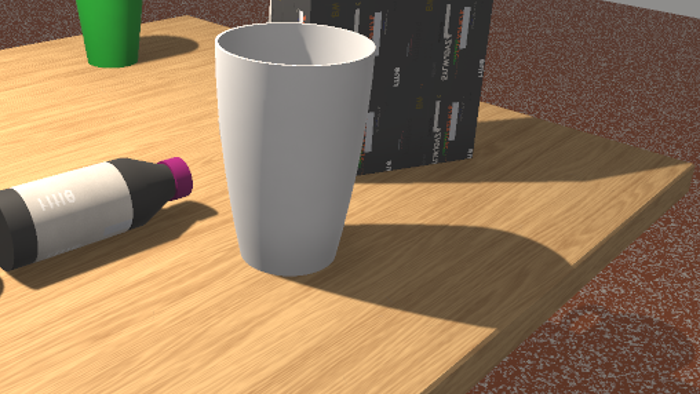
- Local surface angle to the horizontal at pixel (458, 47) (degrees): 90
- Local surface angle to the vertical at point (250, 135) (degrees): 5
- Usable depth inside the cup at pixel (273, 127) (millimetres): 143
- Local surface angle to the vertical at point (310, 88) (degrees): 1
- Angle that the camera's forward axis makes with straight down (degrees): 64
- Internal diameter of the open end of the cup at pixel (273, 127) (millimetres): 94
